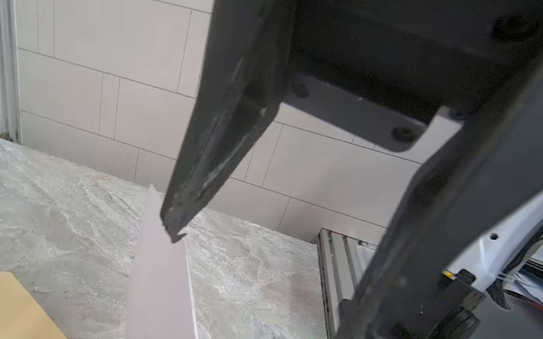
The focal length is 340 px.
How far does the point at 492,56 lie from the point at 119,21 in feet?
2.19

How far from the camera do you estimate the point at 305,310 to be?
0.49 meters

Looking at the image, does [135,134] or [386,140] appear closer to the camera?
[386,140]

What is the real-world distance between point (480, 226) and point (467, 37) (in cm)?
4.4

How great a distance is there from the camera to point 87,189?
22.35 inches

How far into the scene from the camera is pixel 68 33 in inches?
25.02

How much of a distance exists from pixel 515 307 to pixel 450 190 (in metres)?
0.74

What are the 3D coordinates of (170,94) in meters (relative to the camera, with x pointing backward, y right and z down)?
(-0.670, -0.203, -0.138)

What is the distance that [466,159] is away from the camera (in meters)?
0.09

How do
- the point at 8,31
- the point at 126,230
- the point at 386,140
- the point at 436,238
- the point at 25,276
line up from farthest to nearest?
the point at 8,31 → the point at 126,230 → the point at 25,276 → the point at 386,140 → the point at 436,238

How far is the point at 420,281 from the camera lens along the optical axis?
0.09 m

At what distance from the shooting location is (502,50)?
4.05 inches

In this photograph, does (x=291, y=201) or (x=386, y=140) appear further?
(x=291, y=201)

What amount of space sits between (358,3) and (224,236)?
1.682 feet

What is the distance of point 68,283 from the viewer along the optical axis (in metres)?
0.36

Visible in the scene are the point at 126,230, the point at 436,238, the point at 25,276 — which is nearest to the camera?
the point at 436,238

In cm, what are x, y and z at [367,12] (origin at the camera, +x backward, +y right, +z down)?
(-11.0, 2.3, -3.8)

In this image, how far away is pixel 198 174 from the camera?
3.90 inches

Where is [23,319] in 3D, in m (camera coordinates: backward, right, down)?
(-0.286, -0.261, 0.147)

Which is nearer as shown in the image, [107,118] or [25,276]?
[25,276]

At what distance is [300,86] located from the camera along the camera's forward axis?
0.458 feet

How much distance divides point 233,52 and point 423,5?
0.05 m
